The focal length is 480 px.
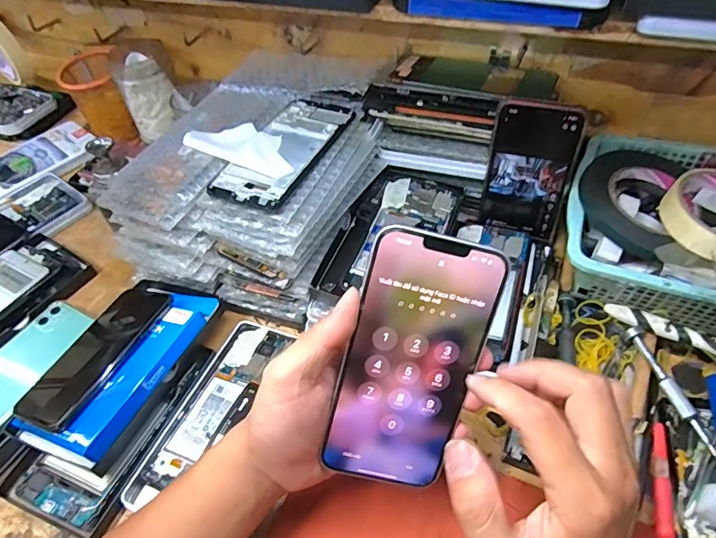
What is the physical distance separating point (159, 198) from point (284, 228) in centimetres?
11.7

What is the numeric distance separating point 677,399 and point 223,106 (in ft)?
1.59

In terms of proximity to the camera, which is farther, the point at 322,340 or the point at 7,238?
the point at 7,238

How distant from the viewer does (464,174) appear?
492mm

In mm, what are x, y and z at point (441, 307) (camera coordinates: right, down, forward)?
(47, 22, 269)

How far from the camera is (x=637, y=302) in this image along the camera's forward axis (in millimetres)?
411

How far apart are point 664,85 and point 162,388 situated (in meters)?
0.52

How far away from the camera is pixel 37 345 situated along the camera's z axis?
449 millimetres

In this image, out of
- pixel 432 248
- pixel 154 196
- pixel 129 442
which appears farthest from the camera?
pixel 154 196

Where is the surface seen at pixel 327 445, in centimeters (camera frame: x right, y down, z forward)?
(-1.9, 11.0, 29.0)

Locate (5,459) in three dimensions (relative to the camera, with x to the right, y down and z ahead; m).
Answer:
(-0.290, 0.157, 0.386)

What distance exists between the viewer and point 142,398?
1.219 ft

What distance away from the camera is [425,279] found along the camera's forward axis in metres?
0.27

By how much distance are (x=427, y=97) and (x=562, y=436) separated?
1.116 ft

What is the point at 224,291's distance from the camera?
46.2cm

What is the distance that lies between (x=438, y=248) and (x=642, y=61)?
32.2 cm

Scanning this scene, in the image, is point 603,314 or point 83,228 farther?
point 83,228

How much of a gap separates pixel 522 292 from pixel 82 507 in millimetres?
394

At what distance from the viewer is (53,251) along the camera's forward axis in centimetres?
54.2

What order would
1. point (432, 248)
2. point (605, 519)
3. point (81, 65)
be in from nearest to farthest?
point (605, 519) < point (432, 248) < point (81, 65)

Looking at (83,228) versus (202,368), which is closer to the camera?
(202,368)

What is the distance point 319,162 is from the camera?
427 mm

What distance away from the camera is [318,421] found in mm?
275
